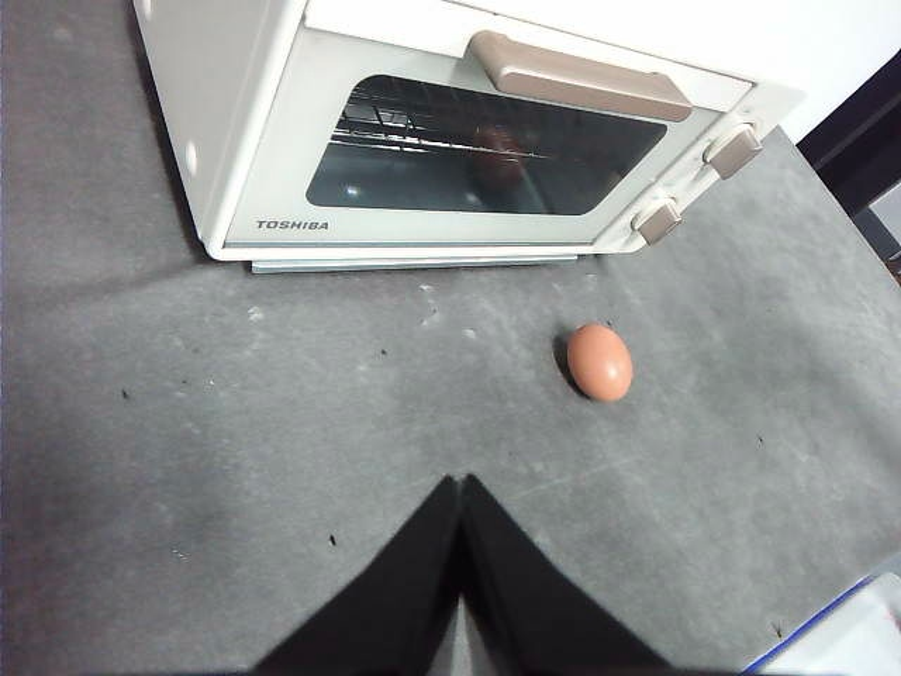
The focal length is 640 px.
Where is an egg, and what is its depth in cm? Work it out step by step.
Position in the image: (599, 359)
Edge pixels: (600, 324), (600, 399)
Span in the image = 399 - 324 = 75 px
True span ≈ 5.8 cm
Distance from the camera = focal length × true span / span in the image = 640 × 5.8 / 75 = 49.5 cm
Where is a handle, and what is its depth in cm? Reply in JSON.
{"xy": [521, 69], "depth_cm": 26.9}
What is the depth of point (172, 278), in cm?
36.1
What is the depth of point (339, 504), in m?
0.34
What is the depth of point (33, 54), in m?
0.40
